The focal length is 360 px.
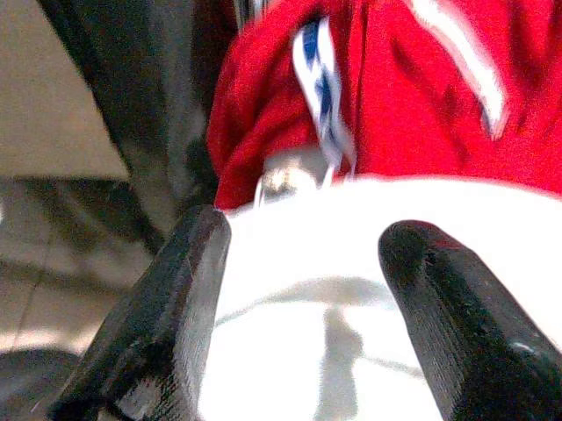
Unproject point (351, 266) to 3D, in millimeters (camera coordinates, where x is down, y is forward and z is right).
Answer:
(23, 136, 28)

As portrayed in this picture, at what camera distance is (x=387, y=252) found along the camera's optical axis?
0.334 ft

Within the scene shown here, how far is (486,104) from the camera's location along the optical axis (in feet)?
0.503

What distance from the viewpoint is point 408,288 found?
0.090 metres

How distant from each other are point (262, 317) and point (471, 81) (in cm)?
13.6

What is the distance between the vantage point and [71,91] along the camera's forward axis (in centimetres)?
27.1

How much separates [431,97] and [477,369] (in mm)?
129

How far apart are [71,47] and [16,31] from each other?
0.029m

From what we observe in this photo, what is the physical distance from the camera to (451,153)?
6.08 inches

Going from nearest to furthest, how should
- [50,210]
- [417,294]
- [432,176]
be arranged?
[417,294], [432,176], [50,210]

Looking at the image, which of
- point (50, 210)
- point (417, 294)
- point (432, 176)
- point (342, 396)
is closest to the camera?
point (417, 294)

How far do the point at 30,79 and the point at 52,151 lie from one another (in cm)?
8.3

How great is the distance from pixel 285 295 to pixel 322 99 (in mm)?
102

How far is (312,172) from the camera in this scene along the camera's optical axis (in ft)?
0.623

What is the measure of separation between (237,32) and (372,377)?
0.783 feet

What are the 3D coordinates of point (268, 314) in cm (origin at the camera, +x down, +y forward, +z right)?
(4.1, 13.5, -0.4)

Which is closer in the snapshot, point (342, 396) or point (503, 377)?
point (503, 377)

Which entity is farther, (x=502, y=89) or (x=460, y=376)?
(x=502, y=89)

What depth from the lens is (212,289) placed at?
86 millimetres

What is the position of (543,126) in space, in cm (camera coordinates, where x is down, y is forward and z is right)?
(-3.3, 14.9, 11.2)

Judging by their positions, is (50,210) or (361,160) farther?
(50,210)

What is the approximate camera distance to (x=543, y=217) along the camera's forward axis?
123 millimetres

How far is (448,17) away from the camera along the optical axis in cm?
15.9
